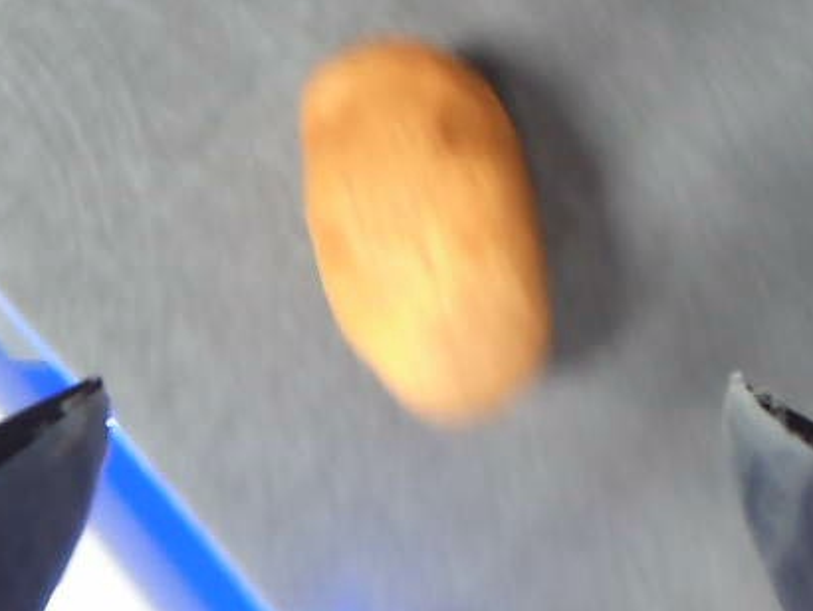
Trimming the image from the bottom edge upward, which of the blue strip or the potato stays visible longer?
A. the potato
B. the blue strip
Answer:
A. the potato
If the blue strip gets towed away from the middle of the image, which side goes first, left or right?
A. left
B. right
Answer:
A. left
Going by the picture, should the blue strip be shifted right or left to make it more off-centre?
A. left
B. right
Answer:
A. left
